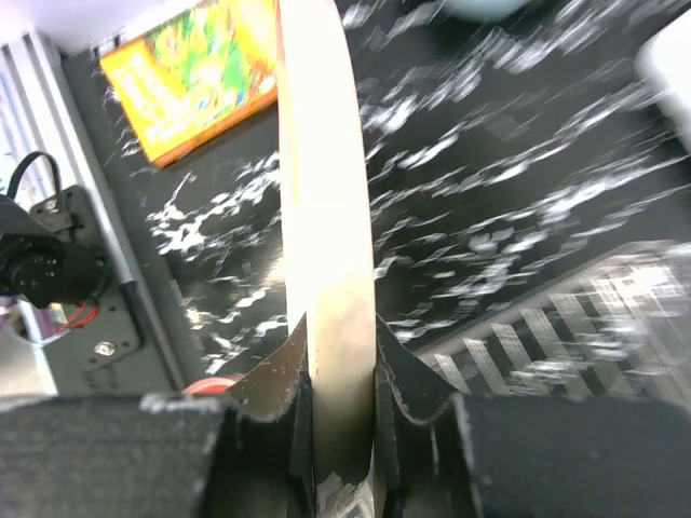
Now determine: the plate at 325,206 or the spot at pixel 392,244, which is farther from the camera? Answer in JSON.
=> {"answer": "spot at pixel 392,244"}
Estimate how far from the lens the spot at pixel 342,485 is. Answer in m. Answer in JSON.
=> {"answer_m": 0.094}
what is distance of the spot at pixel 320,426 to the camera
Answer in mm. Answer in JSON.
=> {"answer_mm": 90}
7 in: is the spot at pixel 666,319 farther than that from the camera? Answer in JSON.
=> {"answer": true}
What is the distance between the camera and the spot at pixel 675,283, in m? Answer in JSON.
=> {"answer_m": 0.388}
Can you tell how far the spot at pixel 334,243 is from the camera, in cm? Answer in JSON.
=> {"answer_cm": 8.6}
